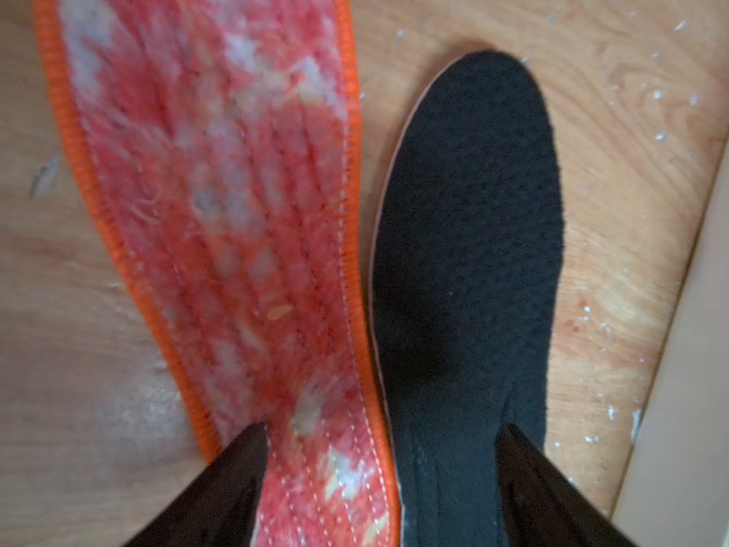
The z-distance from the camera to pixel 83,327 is 0.08 m.
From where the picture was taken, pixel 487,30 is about 0.11 m away.
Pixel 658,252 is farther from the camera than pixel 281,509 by 0.05 m.
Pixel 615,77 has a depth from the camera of 0.12 m.
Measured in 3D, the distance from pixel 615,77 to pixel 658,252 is 0.08 m.
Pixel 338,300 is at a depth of 0.10 m.
